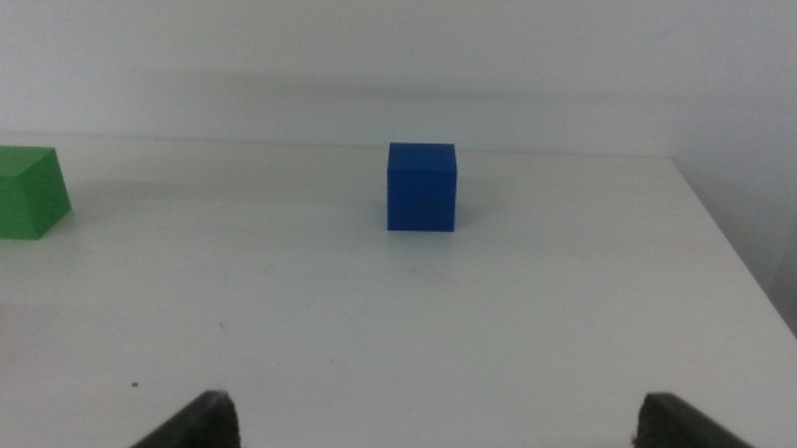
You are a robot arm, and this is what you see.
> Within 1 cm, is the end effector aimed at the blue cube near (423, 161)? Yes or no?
No
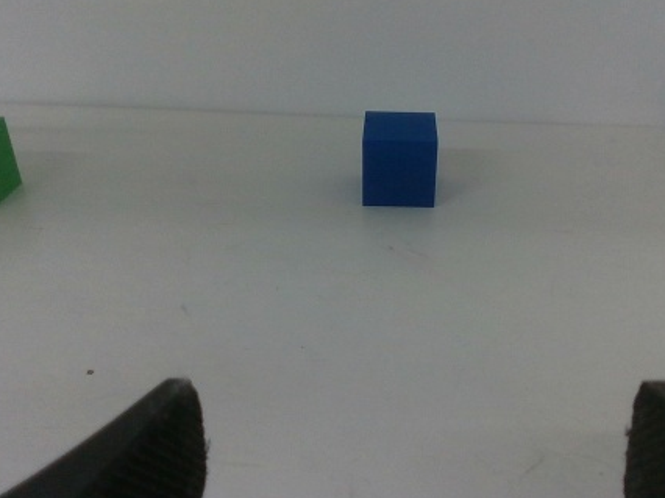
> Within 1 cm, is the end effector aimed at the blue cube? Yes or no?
No
